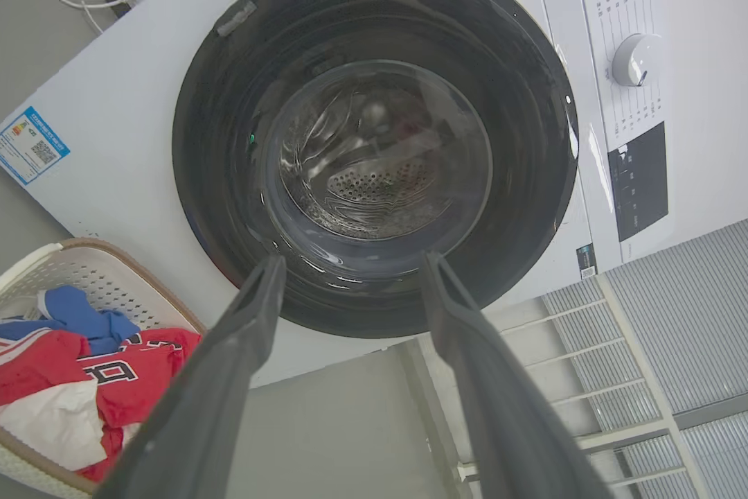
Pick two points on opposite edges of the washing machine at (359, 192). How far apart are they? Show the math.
Actual size ≈ 93.9 cm
Endpoints: (28, 192), (672, 192)
Apparent size = 672 − 28 = 644 px
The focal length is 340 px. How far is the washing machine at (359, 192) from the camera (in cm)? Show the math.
Depth = focal length × actual size / apparent size = 340 × 93.9 / 644 = 49.6 cm
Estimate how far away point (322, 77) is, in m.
0.396
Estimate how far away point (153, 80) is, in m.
0.392
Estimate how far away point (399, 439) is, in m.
1.406
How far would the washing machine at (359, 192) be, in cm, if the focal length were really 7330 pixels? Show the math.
Depth = focal length × actual size / apparent size = 7330 × 93.9 / 644 = 1068.8 cm
